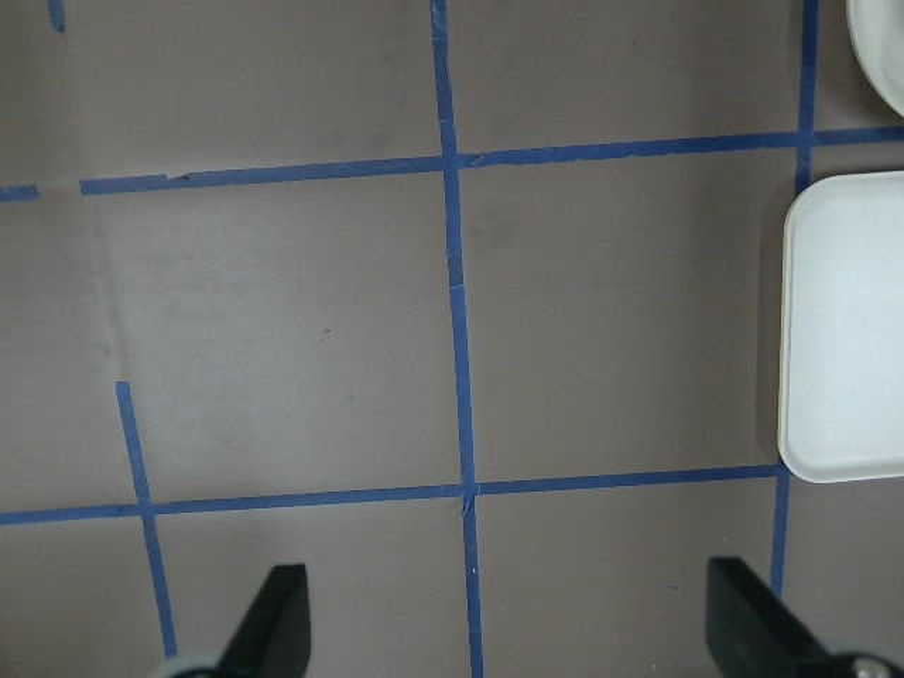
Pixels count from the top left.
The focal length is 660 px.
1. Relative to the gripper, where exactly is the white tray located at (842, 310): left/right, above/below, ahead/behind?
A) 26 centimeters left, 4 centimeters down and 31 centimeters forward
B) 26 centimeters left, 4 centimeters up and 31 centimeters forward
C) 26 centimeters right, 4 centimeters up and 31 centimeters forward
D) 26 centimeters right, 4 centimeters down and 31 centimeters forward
C) 26 centimeters right, 4 centimeters up and 31 centimeters forward
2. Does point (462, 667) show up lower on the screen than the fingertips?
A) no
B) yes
B) yes
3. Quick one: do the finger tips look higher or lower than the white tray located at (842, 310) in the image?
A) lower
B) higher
A) lower
